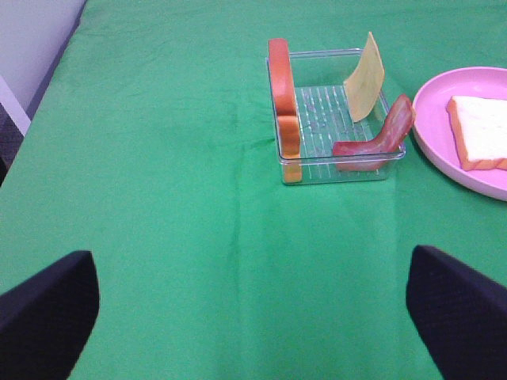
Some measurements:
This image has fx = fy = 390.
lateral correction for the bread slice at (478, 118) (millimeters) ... right: 268
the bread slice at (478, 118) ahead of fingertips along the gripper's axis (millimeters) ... 346
